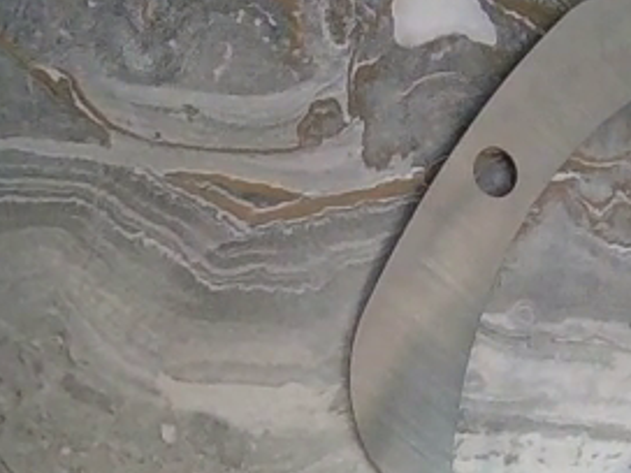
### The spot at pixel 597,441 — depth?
Depth: 6.5in.

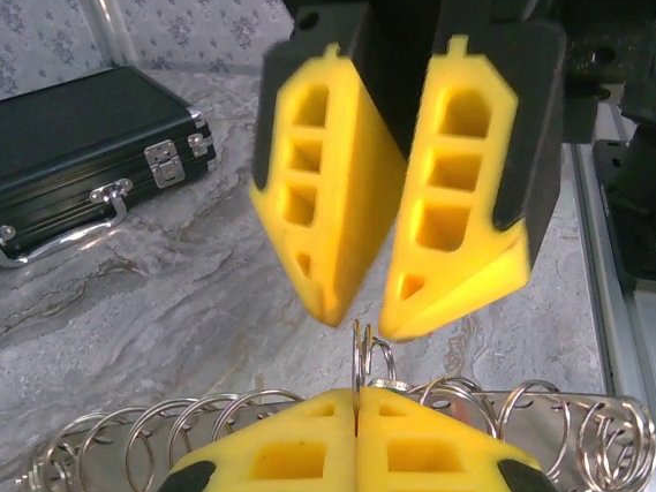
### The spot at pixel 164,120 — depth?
Depth: 16.1in.

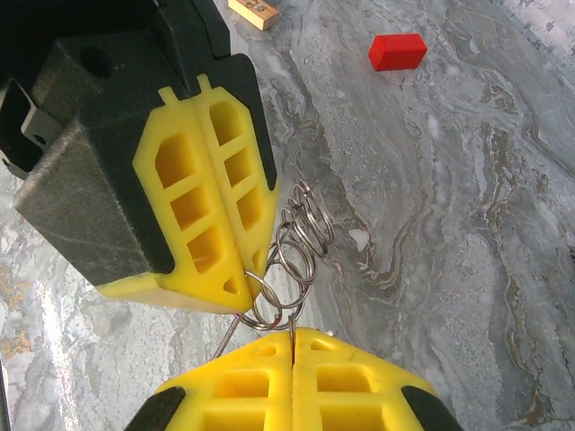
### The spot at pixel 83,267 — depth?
Depth: 3.6in.

